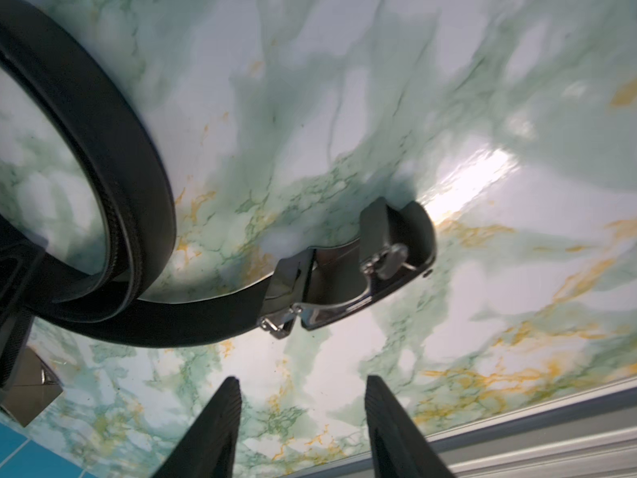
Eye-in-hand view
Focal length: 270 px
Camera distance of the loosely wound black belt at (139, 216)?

12.9 cm.

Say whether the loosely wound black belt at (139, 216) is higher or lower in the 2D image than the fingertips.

Higher.

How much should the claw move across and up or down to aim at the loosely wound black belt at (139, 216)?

Left: 7.4 cm, up: 3.9 cm.

